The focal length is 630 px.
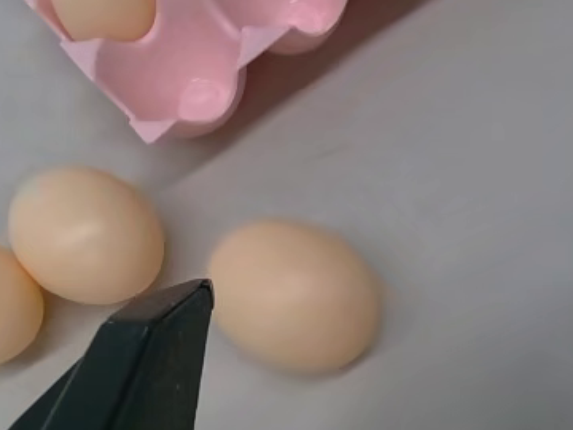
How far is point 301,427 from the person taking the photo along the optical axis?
16.1 centimetres

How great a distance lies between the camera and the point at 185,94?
21.6 centimetres

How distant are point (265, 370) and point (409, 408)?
4.1 cm

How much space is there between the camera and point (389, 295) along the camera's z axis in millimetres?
174

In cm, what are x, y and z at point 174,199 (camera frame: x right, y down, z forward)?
(-3.6, -0.4, 20.7)

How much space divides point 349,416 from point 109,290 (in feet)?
0.24

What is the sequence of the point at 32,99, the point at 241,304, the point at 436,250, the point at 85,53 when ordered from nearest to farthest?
1. the point at 241,304
2. the point at 436,250
3. the point at 85,53
4. the point at 32,99

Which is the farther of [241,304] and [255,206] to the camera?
[255,206]

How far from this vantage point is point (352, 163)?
0.20 meters

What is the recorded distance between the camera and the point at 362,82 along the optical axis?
215 millimetres

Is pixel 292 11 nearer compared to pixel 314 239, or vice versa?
pixel 314 239

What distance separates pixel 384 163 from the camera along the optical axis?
7.74 inches

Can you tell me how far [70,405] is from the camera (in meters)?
0.07

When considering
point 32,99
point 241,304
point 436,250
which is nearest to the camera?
point 241,304

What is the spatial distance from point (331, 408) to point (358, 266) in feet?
0.13

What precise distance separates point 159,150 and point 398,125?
0.264 ft

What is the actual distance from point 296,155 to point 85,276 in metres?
0.08

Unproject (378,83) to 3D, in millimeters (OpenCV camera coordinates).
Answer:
(31, -44, 213)

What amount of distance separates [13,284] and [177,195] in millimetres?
57

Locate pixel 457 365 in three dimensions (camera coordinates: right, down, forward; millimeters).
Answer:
(45, 39, 158)

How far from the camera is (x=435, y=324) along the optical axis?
0.17 metres

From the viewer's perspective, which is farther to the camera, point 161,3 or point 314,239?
point 161,3

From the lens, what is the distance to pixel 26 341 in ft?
0.59
